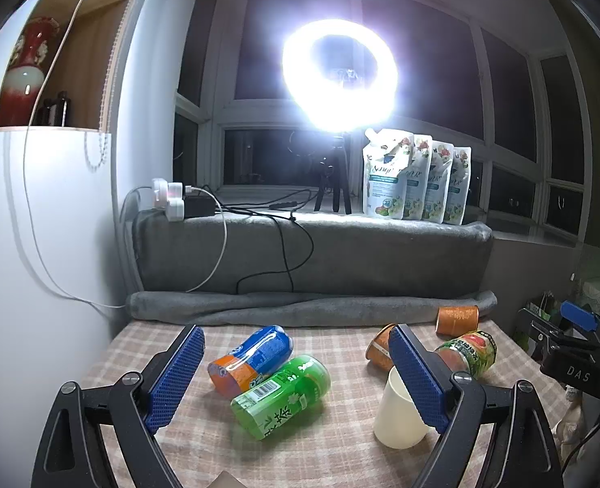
(1) Of the spot at (356, 364) and the spot at (301, 125), which has the smaller depth?
Solution: The spot at (356, 364).
(2) Depth to the spot at (144, 308), please. No need to be exact.
Solution: 405 mm.
(3) Give me the depth of the spot at (470, 95). No need to be exact.
Solution: 1048 mm.
(4) depth check: the spot at (476, 307) vs the spot at (259, 120), which is farther
Solution: The spot at (259, 120).
(5) So is the spot at (297, 307) further from the camera than 300 mm, would you say?
Solution: Yes.
